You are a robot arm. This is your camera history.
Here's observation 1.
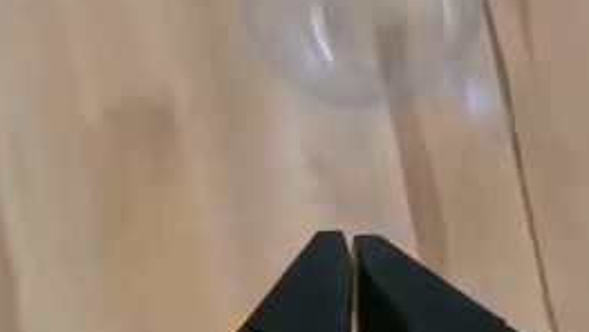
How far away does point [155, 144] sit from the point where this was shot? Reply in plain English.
From where the picture was taken, point [155, 144] is about 305 mm away.

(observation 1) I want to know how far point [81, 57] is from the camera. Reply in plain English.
Looking through the camera, point [81, 57] is about 309 mm away.

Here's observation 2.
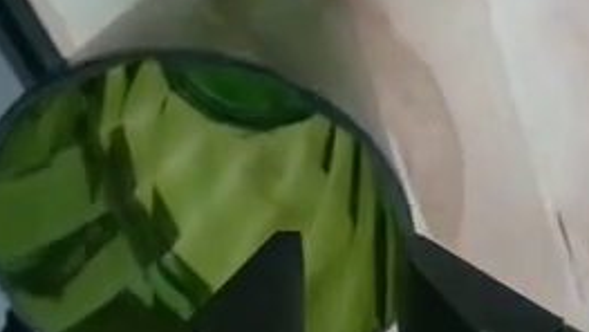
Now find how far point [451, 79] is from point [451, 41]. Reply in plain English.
From point [451, 41] to point [451, 79] it is 14 mm.

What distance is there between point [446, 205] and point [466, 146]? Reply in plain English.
The straight-line distance between point [446, 205] and point [466, 146] is 26 mm.

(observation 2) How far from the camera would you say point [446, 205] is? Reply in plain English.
Point [446, 205] is at a depth of 270 mm.

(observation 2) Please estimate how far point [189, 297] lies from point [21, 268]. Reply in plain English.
Straight-line distance, point [189, 297] to point [21, 268]: 42 mm.

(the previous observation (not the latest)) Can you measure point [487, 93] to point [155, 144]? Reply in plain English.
Point [487, 93] and point [155, 144] are 136 mm apart.

